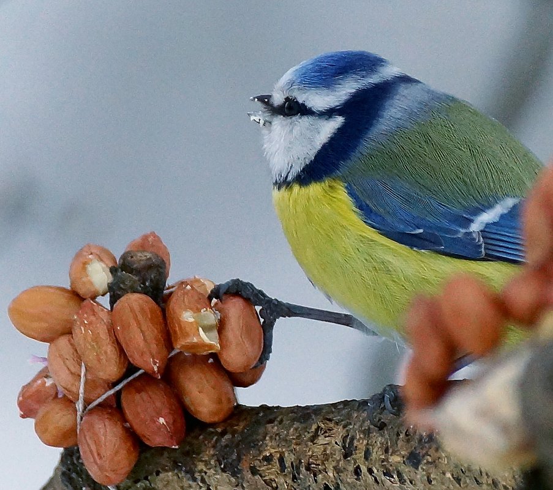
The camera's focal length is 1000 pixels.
### Tell me how wide the bird is. Report lengths in cm. No need to be exact.
6 centimeters.

### The bird — depth (cm)? No need to be exact.
20 centimeters.

